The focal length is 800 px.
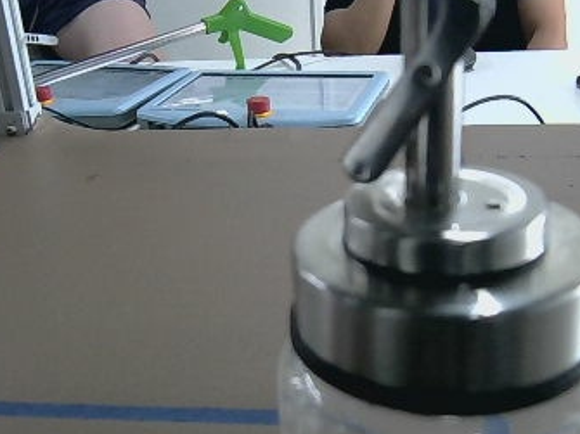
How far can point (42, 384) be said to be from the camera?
38.1 centimetres

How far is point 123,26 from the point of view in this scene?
1574mm

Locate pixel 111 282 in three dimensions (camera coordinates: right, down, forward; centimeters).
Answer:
(-10.5, 3.9, 47.2)

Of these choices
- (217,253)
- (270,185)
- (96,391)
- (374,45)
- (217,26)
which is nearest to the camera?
(96,391)

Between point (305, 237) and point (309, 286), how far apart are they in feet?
0.042

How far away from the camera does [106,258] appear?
50.3 centimetres

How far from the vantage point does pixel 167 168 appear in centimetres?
64.5

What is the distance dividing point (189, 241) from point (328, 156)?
0.176 metres

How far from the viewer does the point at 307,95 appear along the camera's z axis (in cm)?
106.7

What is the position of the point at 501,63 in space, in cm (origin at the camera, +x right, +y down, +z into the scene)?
(33.4, -24.3, 128.4)

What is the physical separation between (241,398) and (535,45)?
1375 millimetres

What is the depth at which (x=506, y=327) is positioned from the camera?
0.369ft

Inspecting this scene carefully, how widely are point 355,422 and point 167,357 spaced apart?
0.287 m

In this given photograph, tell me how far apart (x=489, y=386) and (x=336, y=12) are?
157.0 cm

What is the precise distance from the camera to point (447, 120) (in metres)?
0.122

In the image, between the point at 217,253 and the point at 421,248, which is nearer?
the point at 421,248

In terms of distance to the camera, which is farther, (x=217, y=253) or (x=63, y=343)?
(x=217, y=253)

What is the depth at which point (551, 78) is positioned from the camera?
1187 millimetres

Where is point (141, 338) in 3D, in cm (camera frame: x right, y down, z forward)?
(-7.8, 6.4, 41.6)

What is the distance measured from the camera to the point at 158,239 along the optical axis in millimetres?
524

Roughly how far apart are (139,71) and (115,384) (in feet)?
3.038

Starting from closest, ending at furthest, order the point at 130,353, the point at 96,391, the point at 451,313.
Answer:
the point at 451,313 < the point at 96,391 < the point at 130,353

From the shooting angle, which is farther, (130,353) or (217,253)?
(217,253)
